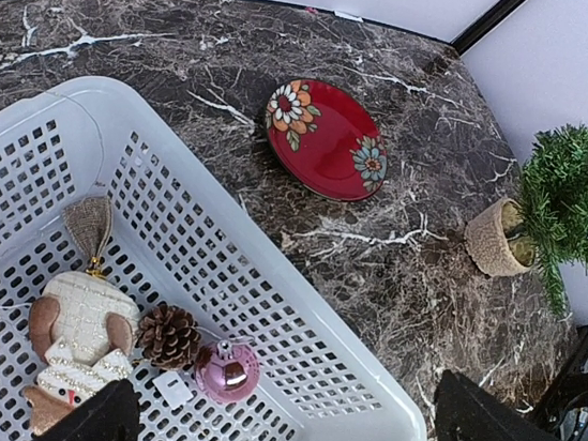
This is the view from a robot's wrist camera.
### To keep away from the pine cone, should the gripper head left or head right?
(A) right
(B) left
(A) right

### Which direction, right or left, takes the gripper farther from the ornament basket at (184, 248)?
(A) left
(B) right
(B) right

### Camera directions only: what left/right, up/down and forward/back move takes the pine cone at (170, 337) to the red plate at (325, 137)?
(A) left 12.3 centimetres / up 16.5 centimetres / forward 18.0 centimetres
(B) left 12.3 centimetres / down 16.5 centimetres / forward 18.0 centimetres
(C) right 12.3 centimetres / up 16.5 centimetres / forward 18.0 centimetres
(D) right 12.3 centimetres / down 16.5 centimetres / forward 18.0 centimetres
(C) right 12.3 centimetres / up 16.5 centimetres / forward 18.0 centimetres

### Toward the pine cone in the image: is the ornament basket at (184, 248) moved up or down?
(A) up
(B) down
(B) down

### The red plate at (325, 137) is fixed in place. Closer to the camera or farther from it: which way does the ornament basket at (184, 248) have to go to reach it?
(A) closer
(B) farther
(B) farther

